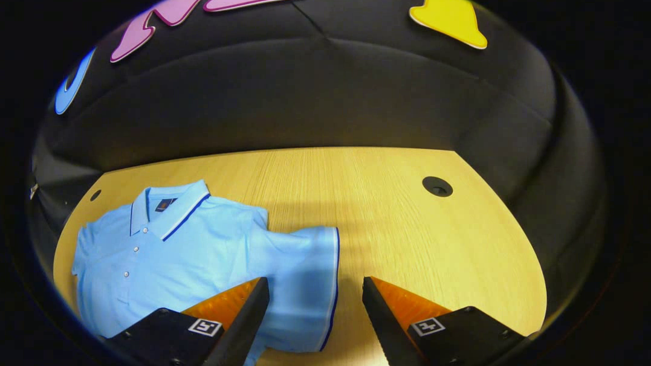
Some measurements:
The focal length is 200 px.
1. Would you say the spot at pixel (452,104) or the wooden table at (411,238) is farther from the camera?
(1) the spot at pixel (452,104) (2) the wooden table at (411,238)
1
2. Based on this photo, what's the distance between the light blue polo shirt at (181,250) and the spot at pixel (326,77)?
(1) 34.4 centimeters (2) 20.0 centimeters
1
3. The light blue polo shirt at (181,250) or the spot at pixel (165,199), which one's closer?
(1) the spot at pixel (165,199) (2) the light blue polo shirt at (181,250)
2
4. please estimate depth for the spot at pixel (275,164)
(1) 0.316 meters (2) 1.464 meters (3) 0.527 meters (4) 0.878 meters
1
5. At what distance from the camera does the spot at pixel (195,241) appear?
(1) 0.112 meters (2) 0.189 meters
2
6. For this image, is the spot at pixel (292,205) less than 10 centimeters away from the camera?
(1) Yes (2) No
2
